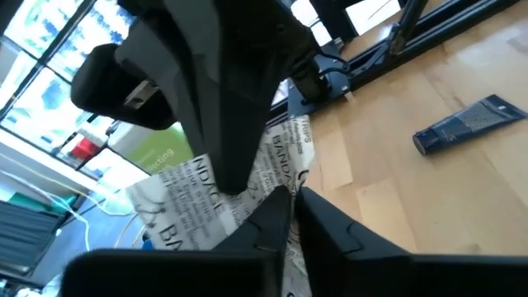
How far in front of the end effector tip, along its axis, is the dark navy mini tube at [490, 114]? Use cm. Tell me briefly.

Looks like 18.9 centimeters.

Do we move right or left to line up with the dark navy mini tube at [490, 114]? Tell me briefly.

right

If the gripper were to line up with the white printed bandage packet at [191, 214], would it shift left or right? Tell me briefly.

Looks like left.

